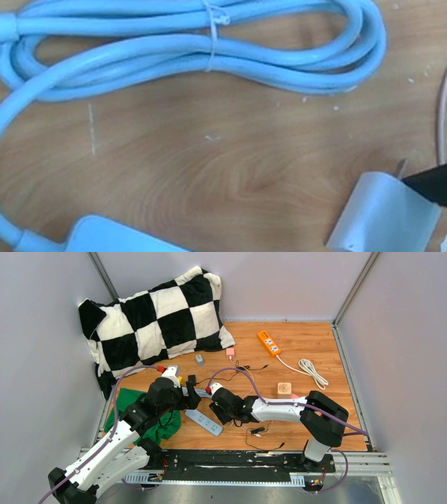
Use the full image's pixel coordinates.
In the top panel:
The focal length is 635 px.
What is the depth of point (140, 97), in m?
0.29
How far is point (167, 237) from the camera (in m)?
0.29
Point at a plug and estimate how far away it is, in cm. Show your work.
Pixel: (378, 220)
Edges: (347, 205), (427, 245)
Span in pixels = sqrt((427 - 347)**2 + (245 - 205)**2) = 89 px
Real span ~ 4.4 cm
Depth = focal length * real span / span in pixels = 635 * 4.4 / 89 = 31.4 cm
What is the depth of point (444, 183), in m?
0.28
